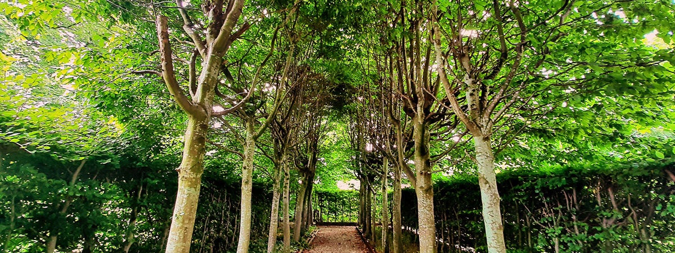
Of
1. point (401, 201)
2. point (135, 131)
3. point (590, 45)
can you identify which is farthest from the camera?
point (401, 201)

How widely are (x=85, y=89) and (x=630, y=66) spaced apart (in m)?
7.60

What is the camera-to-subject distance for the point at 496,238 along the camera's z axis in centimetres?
328

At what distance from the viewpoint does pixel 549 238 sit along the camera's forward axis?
4531mm

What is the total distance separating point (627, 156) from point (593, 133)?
722mm

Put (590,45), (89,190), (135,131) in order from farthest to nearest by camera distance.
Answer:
(135,131) → (89,190) → (590,45)

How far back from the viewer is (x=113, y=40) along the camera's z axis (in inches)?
189

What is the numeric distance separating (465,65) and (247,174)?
5174 mm

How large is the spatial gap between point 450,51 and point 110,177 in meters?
6.23

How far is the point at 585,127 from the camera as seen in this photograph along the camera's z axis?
3.67 meters

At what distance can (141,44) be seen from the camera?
494 centimetres

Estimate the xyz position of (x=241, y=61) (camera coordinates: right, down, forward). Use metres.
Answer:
(-2.13, -1.45, 5.61)

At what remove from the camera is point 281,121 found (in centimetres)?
762

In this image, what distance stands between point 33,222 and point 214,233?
3970mm

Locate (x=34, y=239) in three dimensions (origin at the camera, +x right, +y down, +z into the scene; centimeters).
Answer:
(-402, 150, 337)

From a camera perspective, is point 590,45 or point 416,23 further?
point 416,23

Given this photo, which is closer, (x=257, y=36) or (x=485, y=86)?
(x=485, y=86)

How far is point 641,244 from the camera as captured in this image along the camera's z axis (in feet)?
10.8

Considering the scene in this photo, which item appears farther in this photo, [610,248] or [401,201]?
[401,201]

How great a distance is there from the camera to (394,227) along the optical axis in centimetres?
736

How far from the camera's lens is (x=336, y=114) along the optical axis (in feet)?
40.0

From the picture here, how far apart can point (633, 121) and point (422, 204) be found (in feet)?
11.2

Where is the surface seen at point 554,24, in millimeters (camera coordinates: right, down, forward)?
(3254, -1532, 3809)
